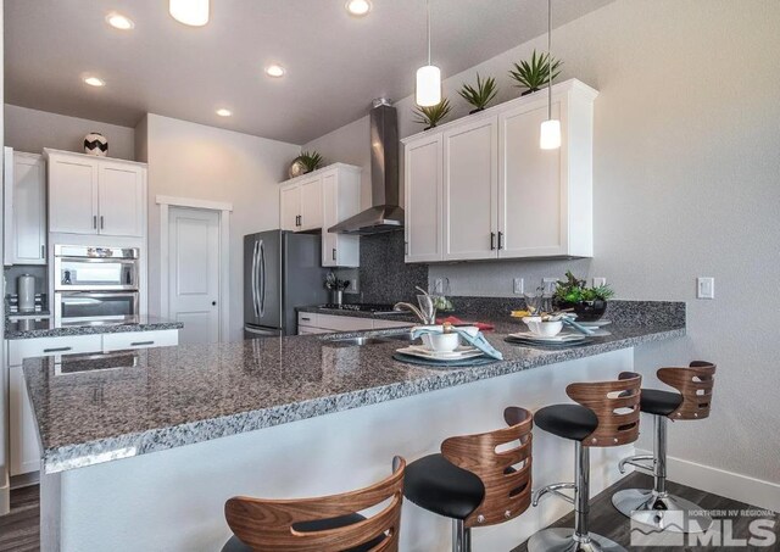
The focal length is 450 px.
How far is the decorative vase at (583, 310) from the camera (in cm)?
257.0
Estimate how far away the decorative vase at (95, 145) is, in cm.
446.1
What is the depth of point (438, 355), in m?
1.438
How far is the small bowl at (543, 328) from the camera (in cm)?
183.7
